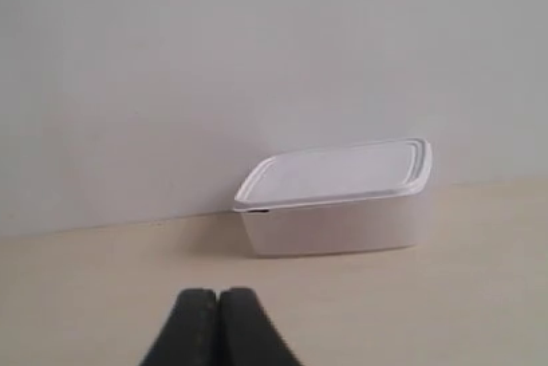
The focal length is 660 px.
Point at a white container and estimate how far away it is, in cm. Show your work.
Location: (336, 199)
Endpoints: (238, 211), (427, 190)
Span in pixels = sqrt((427 - 238)^2 + (211 - 190)^2) = 190 px
Real span: about 17.7 cm
Depth = focal length * real span / span in pixels = 660 * 17.7 / 190 = 61.5 cm
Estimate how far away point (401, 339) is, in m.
0.477
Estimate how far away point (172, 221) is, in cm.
80.9
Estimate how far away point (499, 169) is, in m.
0.674
